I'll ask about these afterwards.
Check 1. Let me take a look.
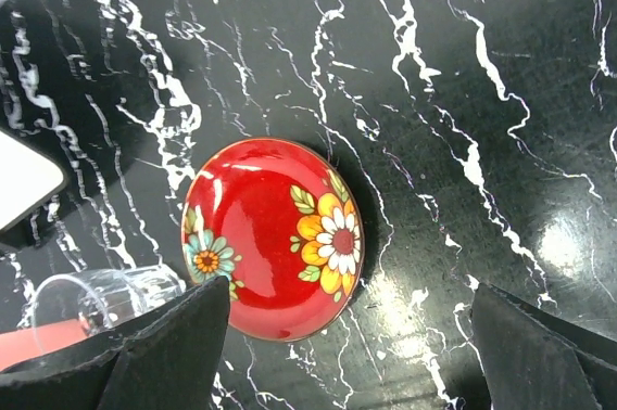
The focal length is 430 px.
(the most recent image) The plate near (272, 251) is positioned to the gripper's left.
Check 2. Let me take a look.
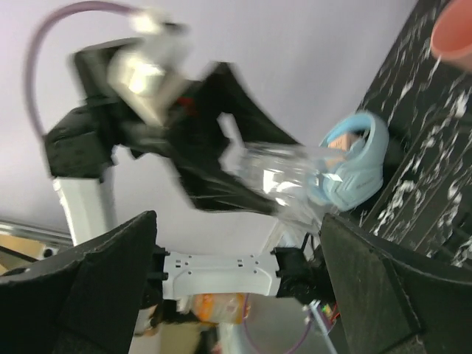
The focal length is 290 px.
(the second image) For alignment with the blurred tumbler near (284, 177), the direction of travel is right.
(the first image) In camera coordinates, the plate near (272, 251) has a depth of 33.7 cm.
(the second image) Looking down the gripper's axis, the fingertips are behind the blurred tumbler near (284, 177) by 7.5 cm.
